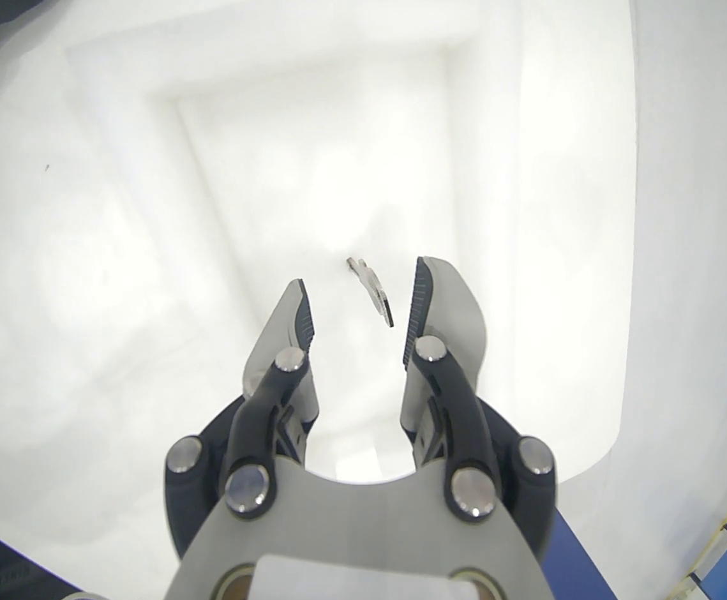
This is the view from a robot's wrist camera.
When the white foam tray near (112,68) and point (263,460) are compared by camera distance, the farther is the white foam tray near (112,68).
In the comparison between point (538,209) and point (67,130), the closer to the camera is point (67,130).
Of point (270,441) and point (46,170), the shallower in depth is point (270,441).
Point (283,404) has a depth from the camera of 7.7 centimeters.
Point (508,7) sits 12.7 centimeters from the camera.
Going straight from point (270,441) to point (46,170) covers 16.7 centimeters.
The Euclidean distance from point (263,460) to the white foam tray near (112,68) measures 16.6 centimeters.
